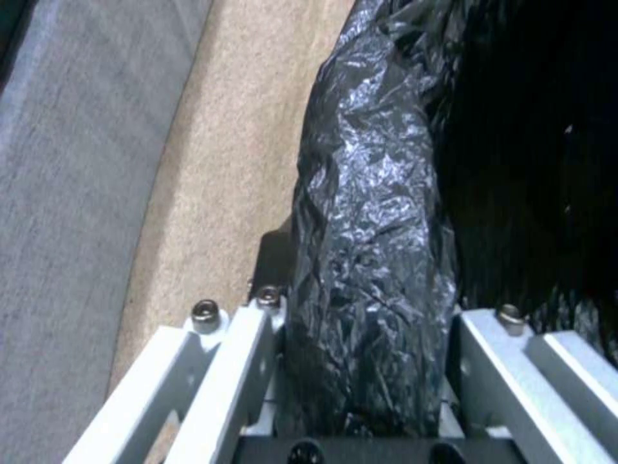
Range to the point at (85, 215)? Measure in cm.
~32 centimeters
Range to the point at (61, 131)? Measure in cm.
~29 centimeters
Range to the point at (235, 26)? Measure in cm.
~47 centimeters
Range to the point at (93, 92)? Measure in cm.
~31 centimeters
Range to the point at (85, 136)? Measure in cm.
~31 centimeters
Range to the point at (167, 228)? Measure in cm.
~41 centimeters
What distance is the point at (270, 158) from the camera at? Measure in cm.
~41 centimeters
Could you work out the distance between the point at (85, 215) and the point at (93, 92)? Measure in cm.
~9 centimeters
